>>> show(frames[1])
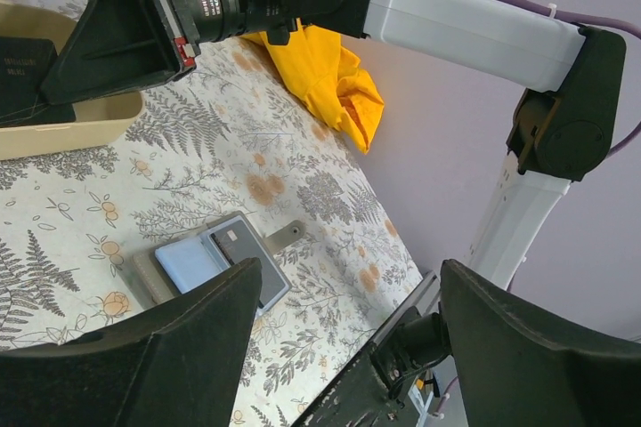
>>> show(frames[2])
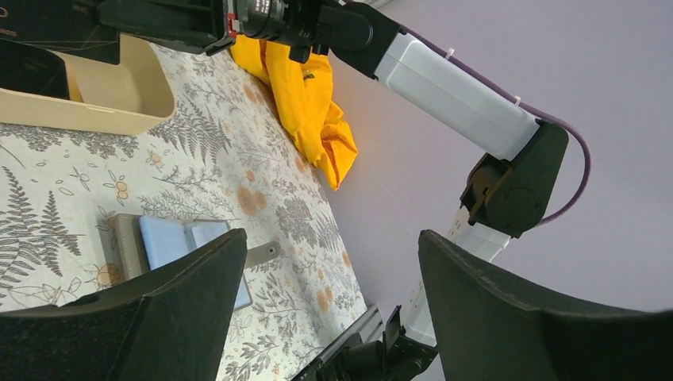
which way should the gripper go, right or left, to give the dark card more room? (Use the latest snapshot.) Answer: right
